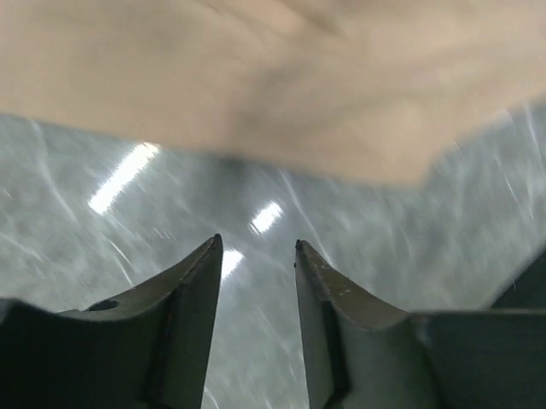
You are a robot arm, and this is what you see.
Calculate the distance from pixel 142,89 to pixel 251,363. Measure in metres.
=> 0.216 metres
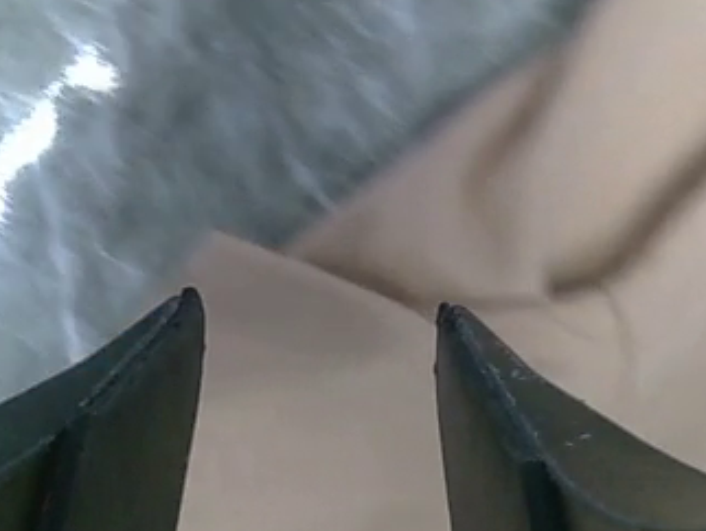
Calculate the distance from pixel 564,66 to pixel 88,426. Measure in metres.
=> 0.143 metres
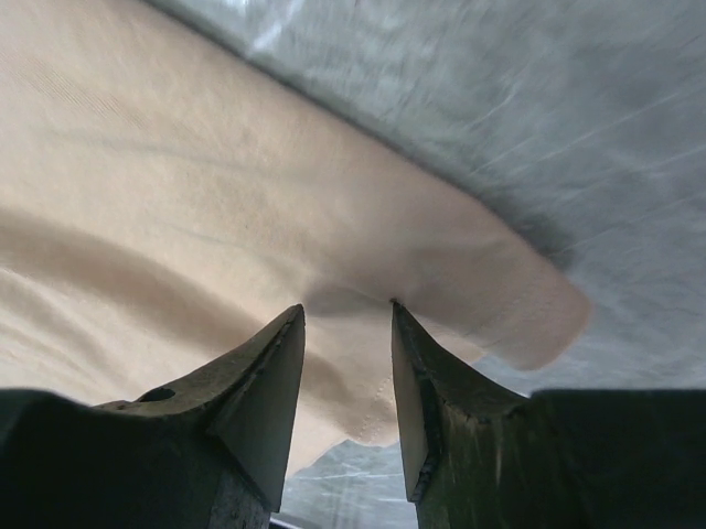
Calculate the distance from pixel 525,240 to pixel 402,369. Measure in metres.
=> 0.056 metres
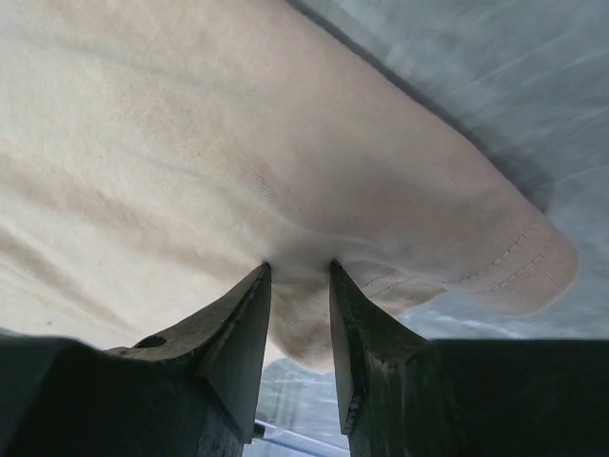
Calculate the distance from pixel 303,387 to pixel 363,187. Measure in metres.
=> 0.221 metres
